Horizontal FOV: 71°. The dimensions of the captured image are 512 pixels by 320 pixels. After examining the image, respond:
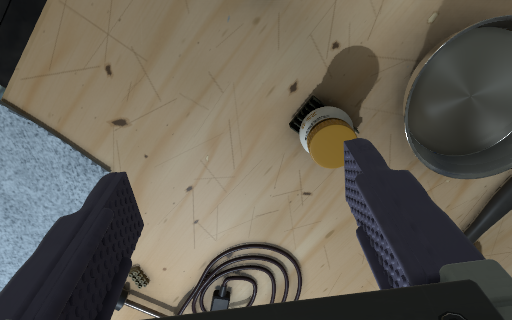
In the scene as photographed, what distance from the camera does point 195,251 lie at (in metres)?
0.44

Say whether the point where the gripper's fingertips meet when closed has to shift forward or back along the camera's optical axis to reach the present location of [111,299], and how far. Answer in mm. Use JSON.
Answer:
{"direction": "back", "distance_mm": 36}

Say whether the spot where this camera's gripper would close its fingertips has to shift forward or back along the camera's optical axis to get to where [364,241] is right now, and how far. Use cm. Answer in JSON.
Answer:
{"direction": "back", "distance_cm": 2.9}

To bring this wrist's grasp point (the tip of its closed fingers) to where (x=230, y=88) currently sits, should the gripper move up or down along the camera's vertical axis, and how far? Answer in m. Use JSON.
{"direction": "up", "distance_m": 0.080}

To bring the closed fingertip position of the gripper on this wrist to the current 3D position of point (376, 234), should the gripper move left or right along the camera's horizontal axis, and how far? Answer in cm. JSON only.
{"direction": "right", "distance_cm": 4.5}

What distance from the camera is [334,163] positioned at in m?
0.33

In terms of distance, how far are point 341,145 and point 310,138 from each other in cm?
2.8

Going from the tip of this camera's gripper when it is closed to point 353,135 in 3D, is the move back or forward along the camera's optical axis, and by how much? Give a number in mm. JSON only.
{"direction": "forward", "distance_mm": 165}

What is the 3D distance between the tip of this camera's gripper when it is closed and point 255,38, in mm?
216

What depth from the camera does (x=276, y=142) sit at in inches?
14.84

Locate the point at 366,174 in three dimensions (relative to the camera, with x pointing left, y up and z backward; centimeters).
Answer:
(-3.6, -0.5, -11.9)

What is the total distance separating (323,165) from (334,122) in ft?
0.14

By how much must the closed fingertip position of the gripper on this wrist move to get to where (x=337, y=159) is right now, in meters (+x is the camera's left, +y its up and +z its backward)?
(-0.081, 0.011, -0.174)

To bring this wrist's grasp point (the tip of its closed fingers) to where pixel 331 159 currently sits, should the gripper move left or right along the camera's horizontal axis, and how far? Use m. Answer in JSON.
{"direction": "right", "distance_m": 0.076}

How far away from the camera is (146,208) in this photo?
408 millimetres

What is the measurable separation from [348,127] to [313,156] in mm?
40

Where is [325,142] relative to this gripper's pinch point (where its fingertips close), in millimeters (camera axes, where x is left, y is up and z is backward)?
(-69, 26, -167)

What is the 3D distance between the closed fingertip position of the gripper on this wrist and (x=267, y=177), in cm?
24.3

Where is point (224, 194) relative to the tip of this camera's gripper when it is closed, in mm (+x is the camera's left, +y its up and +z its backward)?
(28, -28, -250)

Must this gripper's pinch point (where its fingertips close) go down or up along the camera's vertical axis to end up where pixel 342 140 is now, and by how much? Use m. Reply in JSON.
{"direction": "up", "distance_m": 0.028}
